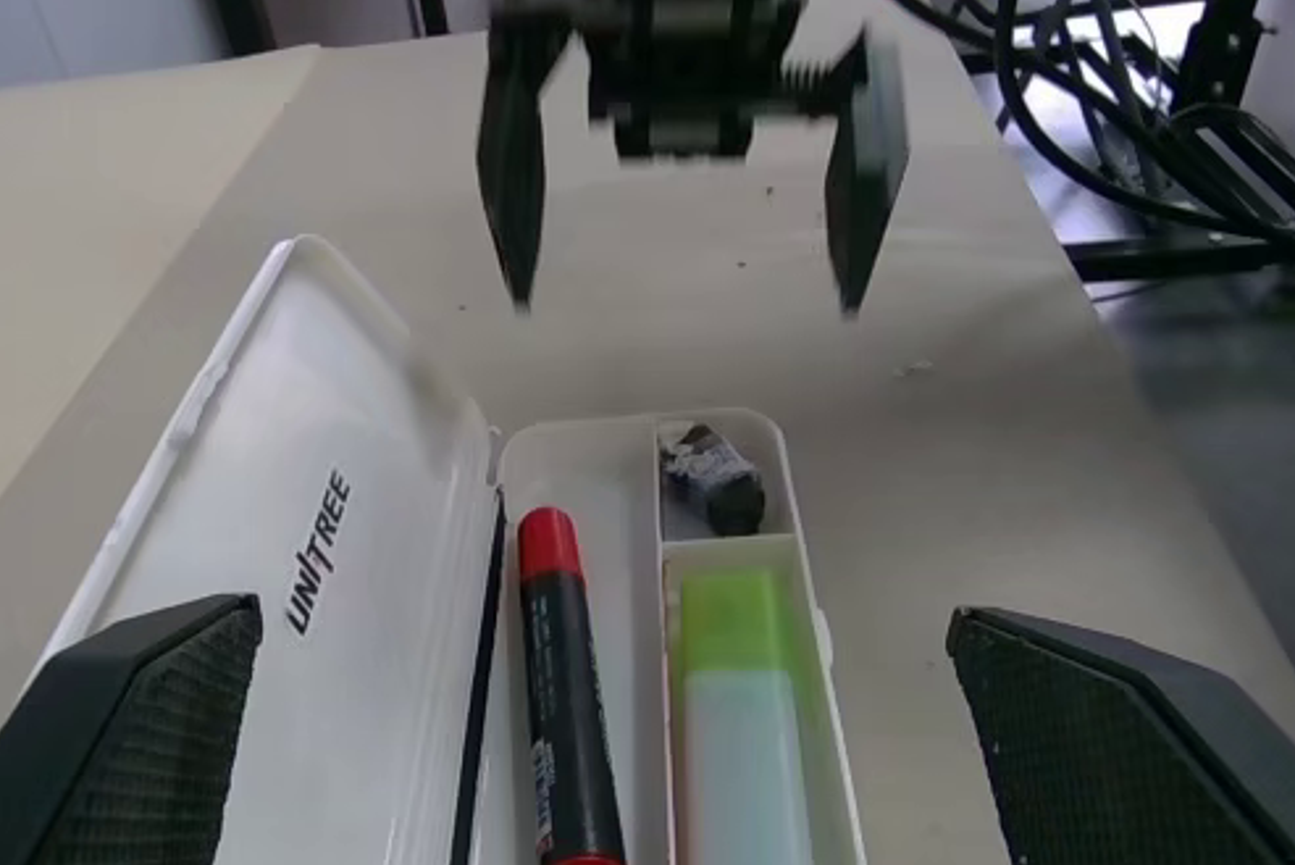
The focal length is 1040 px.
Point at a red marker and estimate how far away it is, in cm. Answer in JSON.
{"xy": [579, 840], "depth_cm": 21.3}
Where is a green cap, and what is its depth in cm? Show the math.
Pixel: (731, 611)
Endpoints: (681, 622), (781, 619)
Size in the image = √((781 − 681)² + (622 − 619)²) = 100 px
Physical size ≈ 2.5 cm
Depth = focal length × physical size / size in the image = 1040 × 2.5 / 100 = 26.0 cm
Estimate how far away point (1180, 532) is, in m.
0.272
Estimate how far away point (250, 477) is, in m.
0.225
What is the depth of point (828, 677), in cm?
24.3
